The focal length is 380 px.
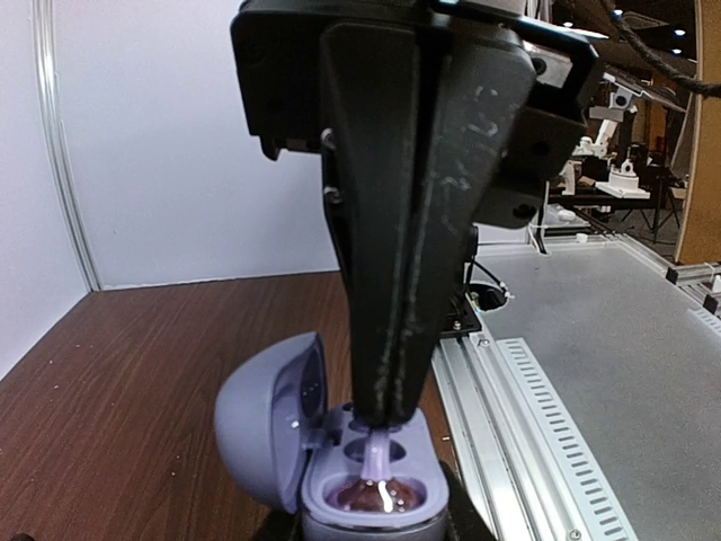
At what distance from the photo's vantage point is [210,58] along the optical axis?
57.9 cm

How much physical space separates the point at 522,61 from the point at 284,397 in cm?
8.4

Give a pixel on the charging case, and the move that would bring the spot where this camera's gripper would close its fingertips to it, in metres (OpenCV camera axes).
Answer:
(372, 496), offset (-0.001, -0.016, -0.036)

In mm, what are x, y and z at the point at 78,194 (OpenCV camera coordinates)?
(-662, -198, 669)

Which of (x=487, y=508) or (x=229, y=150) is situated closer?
(x=487, y=508)

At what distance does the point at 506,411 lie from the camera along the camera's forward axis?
362mm

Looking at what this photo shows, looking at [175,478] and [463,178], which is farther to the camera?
[175,478]

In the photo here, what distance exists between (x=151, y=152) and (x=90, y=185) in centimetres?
18.4

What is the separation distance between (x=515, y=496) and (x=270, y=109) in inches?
12.87

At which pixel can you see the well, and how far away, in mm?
(397,451), 73 mm

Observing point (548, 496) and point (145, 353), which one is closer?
point (548, 496)

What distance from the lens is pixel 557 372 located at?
16.03 inches

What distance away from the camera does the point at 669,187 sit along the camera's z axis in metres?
3.25

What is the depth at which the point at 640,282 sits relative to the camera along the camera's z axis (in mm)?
579

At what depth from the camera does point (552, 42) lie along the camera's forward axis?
0.262 ft

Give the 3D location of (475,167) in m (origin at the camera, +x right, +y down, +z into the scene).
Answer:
(0.019, -0.021, 0.065)

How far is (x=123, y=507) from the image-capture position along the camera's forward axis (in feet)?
0.86

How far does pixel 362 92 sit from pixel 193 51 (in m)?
0.72

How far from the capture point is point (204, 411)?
1.269 feet
